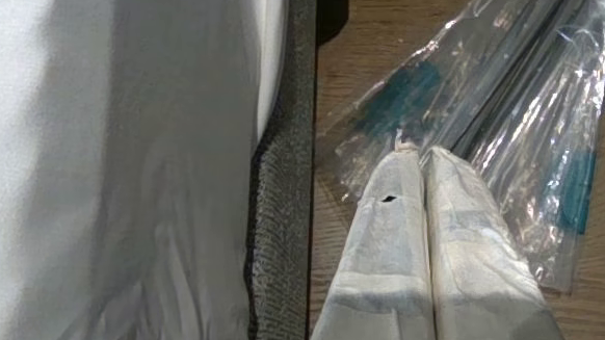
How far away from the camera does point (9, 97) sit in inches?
7.45

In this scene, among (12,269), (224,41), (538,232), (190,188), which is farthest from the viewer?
(538,232)

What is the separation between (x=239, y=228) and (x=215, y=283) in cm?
4.3

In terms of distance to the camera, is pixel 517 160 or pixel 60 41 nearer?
pixel 60 41

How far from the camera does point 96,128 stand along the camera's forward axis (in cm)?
21.1

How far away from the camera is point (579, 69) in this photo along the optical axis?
2.196 ft

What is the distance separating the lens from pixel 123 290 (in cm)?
22.0

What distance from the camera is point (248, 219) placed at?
14.19 inches

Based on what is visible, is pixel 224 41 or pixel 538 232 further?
pixel 538 232

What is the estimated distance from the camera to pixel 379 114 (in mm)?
695

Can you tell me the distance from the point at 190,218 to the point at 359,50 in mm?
527

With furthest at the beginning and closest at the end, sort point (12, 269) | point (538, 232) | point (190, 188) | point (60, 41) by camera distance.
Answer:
1. point (538, 232)
2. point (190, 188)
3. point (60, 41)
4. point (12, 269)

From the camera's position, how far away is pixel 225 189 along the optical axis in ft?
1.034

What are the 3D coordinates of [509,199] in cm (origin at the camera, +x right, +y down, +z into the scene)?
(21.2, 3.0, 66.6)

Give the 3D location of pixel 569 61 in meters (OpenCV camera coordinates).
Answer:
(0.276, -0.111, 0.676)

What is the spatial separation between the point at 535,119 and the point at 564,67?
0.207 ft

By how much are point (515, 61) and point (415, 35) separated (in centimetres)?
13.1

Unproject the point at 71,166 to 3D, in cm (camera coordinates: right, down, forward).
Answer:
(-6.6, -0.1, 20.0)

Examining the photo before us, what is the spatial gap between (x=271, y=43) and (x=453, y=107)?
36.1 cm

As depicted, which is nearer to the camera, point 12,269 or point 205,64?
point 12,269

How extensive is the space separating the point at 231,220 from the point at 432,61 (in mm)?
443

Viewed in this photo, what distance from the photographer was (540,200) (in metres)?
0.661

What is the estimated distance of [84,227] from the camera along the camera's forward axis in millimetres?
202
